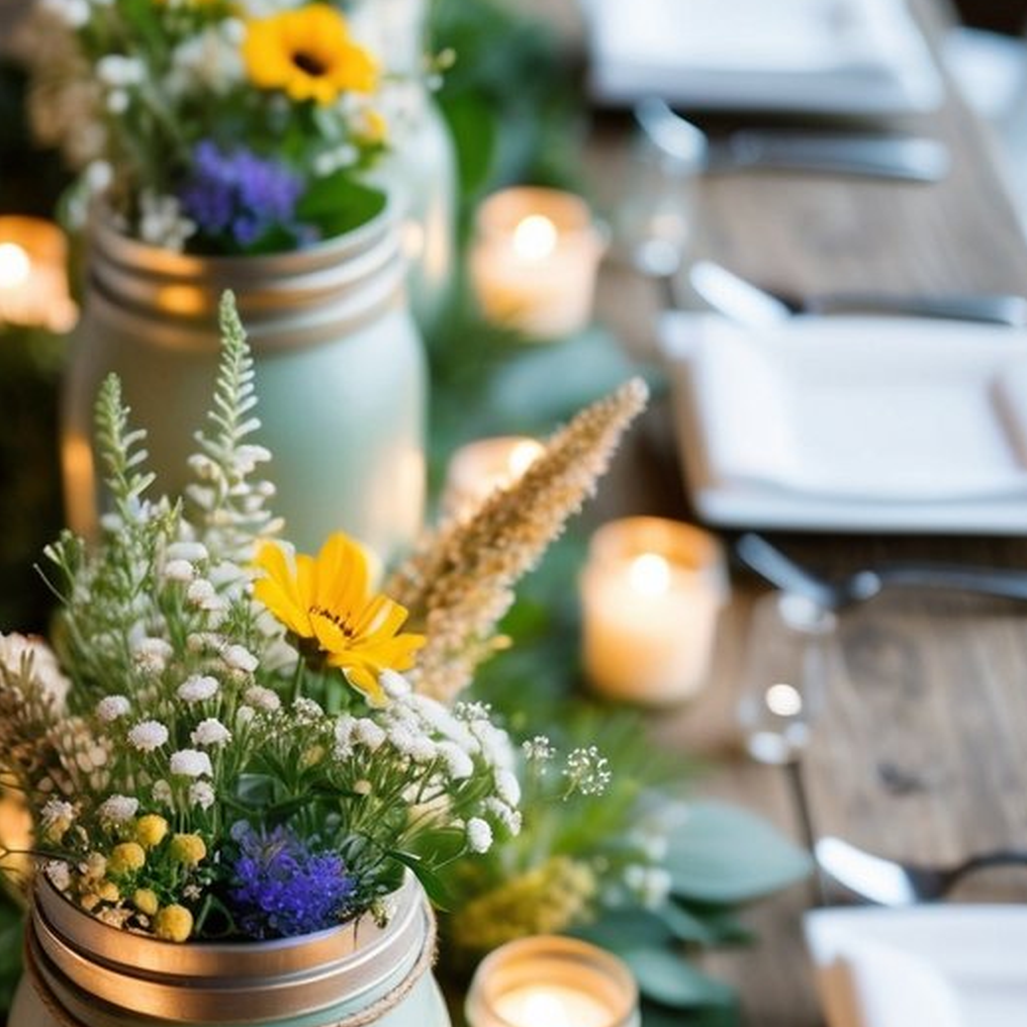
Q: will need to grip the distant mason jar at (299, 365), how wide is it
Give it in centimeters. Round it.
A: 12 centimeters
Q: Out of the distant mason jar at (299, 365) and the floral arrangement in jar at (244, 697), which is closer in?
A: The floral arrangement in jar
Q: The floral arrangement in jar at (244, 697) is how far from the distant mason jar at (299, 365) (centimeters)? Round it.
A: 32 centimeters
